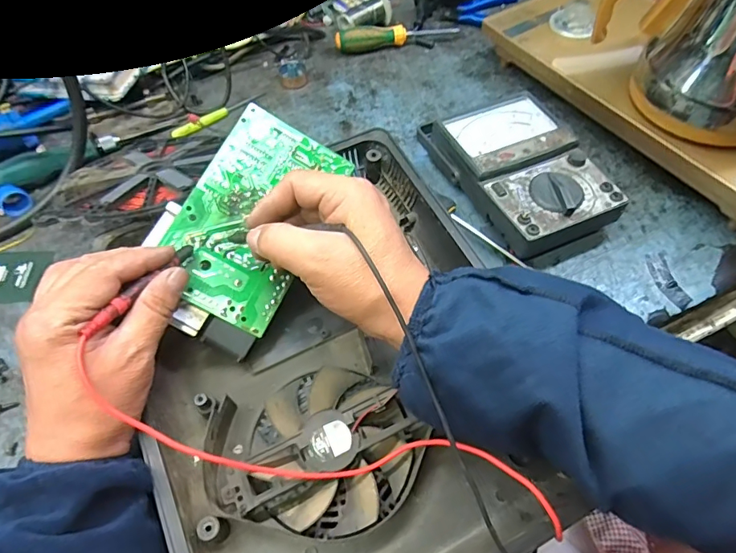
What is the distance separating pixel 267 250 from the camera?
0.301 meters

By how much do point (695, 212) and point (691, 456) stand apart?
0.313 meters

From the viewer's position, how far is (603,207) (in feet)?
1.359

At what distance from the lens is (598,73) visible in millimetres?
511

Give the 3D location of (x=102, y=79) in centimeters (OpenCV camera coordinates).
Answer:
(-28.0, -20.8, 50.3)

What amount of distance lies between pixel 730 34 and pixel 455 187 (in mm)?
254

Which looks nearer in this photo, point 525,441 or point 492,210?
point 525,441

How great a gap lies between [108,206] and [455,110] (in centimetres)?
37.9

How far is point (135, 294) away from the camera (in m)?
0.304

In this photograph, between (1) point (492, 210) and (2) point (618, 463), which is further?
(1) point (492, 210)

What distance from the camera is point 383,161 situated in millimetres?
445

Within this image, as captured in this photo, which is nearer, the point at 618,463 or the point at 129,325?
the point at 618,463

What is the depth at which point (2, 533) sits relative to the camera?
0.795 ft

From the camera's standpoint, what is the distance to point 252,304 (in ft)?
1.200

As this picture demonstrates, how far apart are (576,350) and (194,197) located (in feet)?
0.950

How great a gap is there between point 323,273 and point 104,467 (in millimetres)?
162

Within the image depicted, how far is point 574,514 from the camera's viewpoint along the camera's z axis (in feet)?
0.962

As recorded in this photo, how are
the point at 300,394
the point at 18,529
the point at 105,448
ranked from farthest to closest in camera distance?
the point at 300,394, the point at 105,448, the point at 18,529

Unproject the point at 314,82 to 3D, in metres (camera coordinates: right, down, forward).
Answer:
(-0.066, -0.238, 0.586)

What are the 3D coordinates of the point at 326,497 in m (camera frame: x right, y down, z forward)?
(-0.027, 0.144, 0.311)

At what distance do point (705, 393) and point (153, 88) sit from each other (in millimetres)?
598

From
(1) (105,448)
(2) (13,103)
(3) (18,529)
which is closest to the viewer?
(3) (18,529)

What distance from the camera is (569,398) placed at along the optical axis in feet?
0.840
